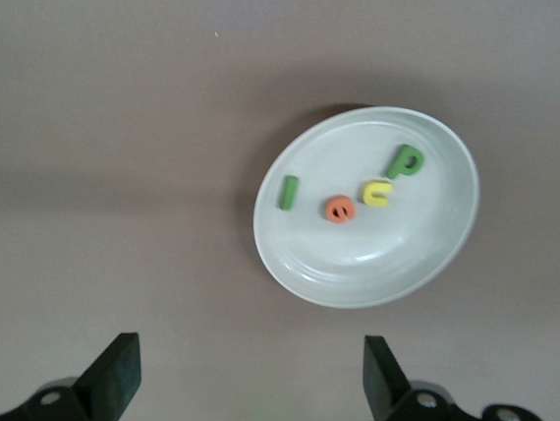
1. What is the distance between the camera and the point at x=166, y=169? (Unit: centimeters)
32.0 cm
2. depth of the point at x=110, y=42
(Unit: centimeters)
27.0 cm
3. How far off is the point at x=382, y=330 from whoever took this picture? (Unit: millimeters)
435 mm
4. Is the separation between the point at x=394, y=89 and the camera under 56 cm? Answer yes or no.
yes
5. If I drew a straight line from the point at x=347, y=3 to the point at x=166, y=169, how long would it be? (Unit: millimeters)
191 mm
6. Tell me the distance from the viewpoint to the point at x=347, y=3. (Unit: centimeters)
27.2 cm
